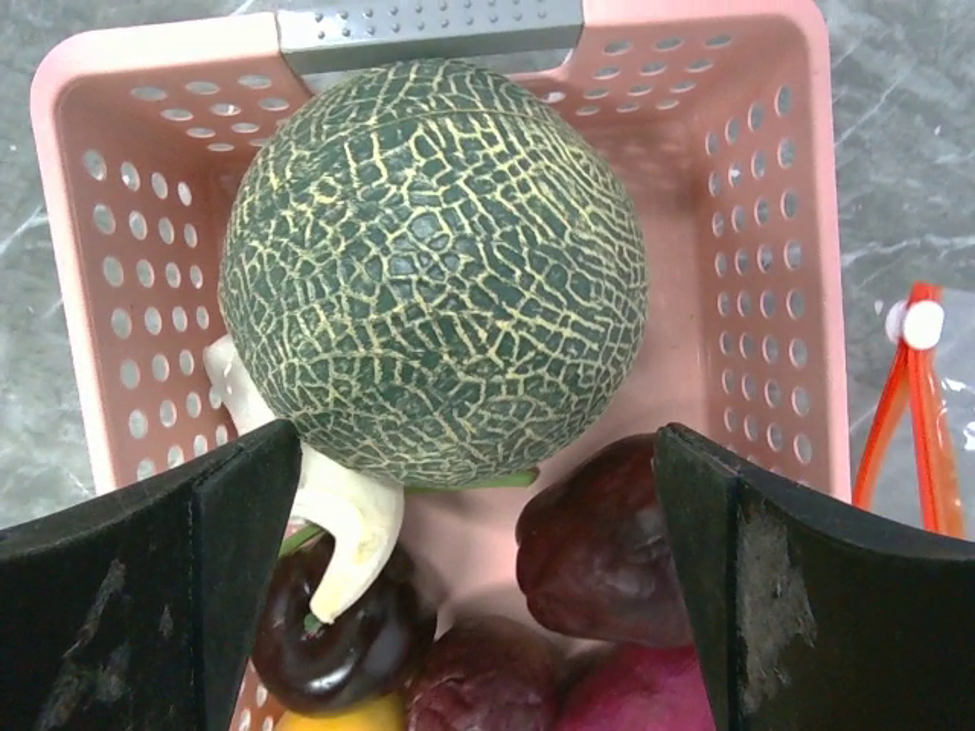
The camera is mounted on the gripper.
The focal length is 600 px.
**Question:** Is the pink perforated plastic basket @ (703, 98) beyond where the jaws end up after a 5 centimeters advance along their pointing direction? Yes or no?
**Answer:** Yes.

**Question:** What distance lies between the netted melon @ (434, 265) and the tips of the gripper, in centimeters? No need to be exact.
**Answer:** Approx. 5 centimeters.

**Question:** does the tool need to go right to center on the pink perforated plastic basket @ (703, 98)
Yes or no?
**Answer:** Yes.

